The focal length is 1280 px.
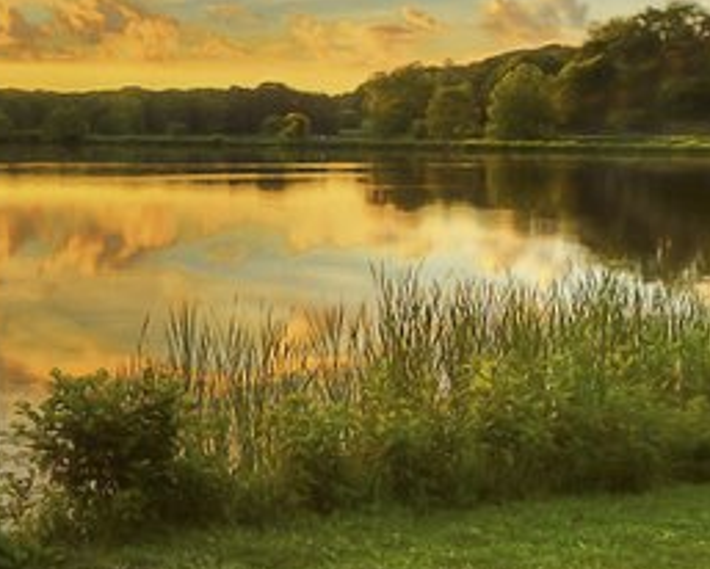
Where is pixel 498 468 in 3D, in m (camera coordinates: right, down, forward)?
(1.08, 1.38, 9.71)

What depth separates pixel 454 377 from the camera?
12790 mm

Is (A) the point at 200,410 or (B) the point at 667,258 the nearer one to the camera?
(A) the point at 200,410

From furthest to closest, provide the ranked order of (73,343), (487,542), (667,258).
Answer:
(667,258)
(73,343)
(487,542)

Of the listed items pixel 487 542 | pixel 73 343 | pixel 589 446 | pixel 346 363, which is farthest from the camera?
pixel 73 343

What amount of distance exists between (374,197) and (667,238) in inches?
699

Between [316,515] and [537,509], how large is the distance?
155 centimetres

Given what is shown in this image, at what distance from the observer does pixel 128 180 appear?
60.9 m

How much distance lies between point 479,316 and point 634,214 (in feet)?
106

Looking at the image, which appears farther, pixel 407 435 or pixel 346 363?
pixel 346 363

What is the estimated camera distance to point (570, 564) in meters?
7.57

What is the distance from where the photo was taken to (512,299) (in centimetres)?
1481

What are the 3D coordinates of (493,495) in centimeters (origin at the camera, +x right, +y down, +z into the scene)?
(102, 155, 950)

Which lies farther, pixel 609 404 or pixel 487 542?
pixel 609 404

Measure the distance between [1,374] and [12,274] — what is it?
401 inches

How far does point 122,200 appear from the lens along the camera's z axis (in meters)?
47.7

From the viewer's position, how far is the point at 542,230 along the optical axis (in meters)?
38.8

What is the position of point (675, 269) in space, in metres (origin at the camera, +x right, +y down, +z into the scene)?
(7.14, -0.34, 28.50)

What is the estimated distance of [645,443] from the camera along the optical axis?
998 centimetres

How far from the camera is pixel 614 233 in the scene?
38395 mm

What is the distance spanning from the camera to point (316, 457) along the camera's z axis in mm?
9284

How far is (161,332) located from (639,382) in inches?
402

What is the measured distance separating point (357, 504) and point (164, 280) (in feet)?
57.5
